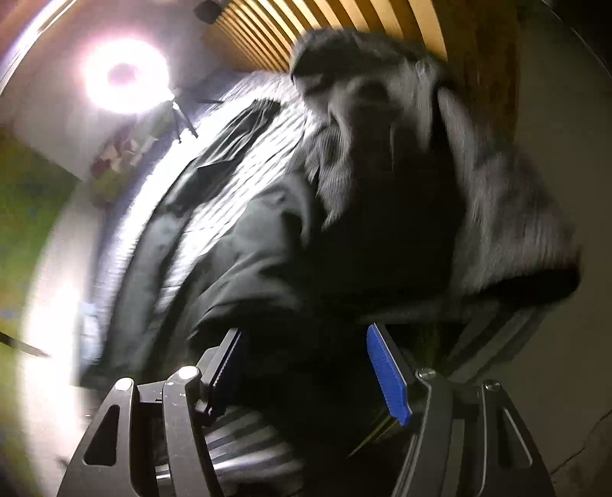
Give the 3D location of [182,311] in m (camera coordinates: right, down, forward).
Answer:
(-0.176, 0.066, 0.296)

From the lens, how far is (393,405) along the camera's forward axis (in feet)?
0.231

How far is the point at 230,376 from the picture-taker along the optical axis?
0.083 m

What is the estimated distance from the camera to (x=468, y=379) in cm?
14.7

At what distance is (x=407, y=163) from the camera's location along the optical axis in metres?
0.140

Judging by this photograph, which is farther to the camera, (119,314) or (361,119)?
(119,314)

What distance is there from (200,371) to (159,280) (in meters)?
0.373

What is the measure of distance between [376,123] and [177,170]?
2.119 ft

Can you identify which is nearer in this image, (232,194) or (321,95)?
(321,95)

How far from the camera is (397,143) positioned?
5.65 inches

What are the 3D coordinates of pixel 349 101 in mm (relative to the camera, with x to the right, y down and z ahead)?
(39, -146, 172)

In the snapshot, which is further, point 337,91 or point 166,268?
point 166,268

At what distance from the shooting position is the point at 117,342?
0.383m

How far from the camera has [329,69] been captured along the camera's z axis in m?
0.217

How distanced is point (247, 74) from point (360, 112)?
831 mm

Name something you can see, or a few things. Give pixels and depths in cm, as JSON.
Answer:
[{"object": "pants", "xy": [382, 190], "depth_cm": 14.1}]

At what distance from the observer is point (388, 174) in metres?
0.141

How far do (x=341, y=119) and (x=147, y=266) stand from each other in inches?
17.73
